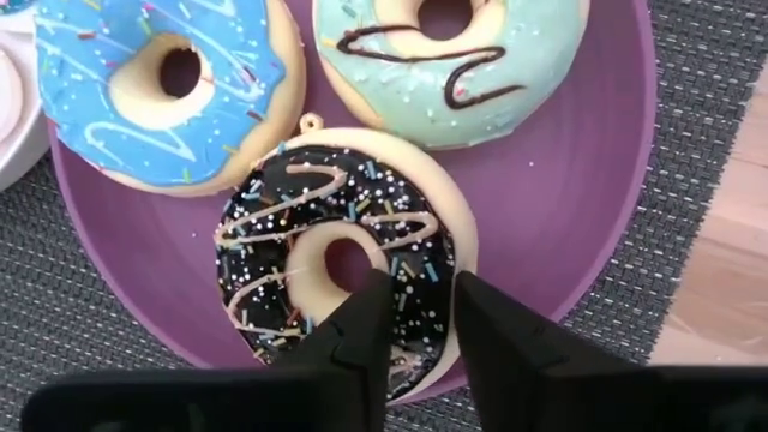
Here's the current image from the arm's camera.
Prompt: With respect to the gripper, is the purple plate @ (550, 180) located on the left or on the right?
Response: The purple plate @ (550, 180)? right.

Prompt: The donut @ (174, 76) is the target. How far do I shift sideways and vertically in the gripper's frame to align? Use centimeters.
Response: Aligning the claw with the donut @ (174, 76) in the end effector's frame takes 8.4 centimeters to the left and 5.5 centimeters up.

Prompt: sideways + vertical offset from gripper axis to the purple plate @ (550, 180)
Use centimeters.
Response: To center the purple plate @ (550, 180) on the tool axis, the gripper moves 4.7 centimeters to the right and 2.0 centimeters up.

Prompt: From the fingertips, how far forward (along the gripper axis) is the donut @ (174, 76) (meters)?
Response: That'd be 0.046 meters.

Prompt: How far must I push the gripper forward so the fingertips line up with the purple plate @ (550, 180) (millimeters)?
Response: 38 millimeters along the approach axis.

